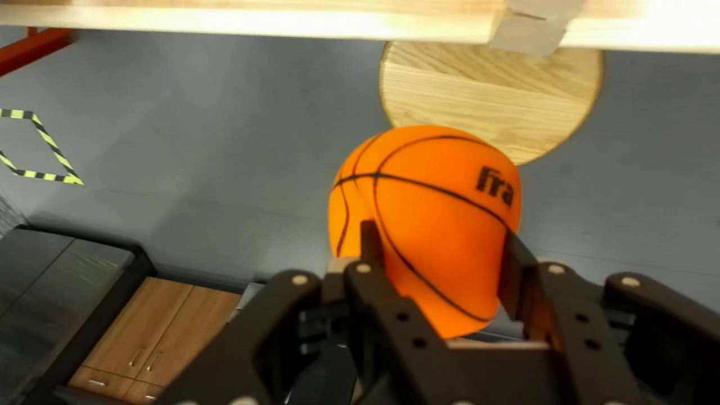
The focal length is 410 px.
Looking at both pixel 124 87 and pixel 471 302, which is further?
pixel 124 87

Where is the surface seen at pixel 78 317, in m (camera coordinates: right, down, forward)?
(-1.633, 0.666, 2.394)

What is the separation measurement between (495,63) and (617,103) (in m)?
0.904

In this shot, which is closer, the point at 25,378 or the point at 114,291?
the point at 25,378

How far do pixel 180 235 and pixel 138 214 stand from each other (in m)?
0.267

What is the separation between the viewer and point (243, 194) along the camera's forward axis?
6.647 feet

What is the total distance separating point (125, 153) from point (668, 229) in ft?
7.960

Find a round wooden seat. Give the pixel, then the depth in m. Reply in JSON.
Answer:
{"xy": [478, 95], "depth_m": 0.669}

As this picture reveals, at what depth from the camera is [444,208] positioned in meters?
0.152

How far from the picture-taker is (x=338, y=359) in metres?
2.056

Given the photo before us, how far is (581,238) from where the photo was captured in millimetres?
1711

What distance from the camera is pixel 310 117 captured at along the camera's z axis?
159.4cm

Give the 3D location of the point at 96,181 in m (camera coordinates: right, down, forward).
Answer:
(-1.469, -0.116, 2.300)

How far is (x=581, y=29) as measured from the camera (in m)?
0.275

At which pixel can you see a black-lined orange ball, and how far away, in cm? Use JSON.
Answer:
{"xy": [433, 225], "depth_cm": 15.0}

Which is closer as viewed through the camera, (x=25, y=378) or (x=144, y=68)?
(x=144, y=68)

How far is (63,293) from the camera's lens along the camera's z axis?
2.493 meters

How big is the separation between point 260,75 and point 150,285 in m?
1.760

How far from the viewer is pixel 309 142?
168.0cm
